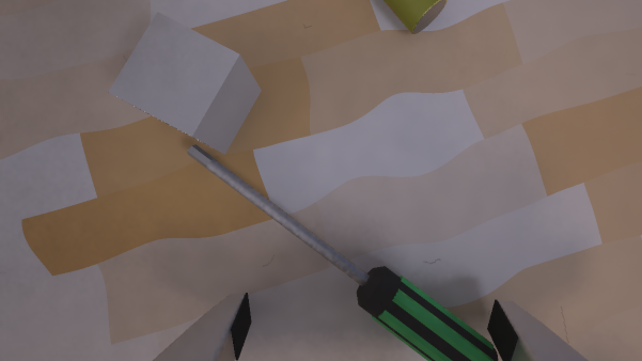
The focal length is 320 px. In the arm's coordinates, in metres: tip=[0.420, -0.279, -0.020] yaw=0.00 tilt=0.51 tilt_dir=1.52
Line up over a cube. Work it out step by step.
Cube: at (188, 82)
Spot straight below the gripper: (369, 310)
Error right in the picture ≈ -0.064 m
Error up in the picture ≈ 0.079 m
Picture right, in the arm's axes = (cos(yaw), sin(yaw)) = (cos(0.00), sin(0.00)) = (1.000, 0.000)
Picture up, in the arm's axes = (-sin(yaw), cos(yaw)) = (0.000, 1.000)
Move = error right * picture right + error up * picture up = -0.064 * (1.000, 0.000) + 0.079 * (0.000, 1.000) = (-0.064, 0.079) m
Goal = tip + move = (0.420, -0.279) + (-0.064, 0.079) = (0.356, -0.200) m
Distance to move = sqrt((-0.064)^2 + 0.079^2) = 0.102 m
Lined up before the move (within 0.02 m)? 0.102 >= 0.02, so no
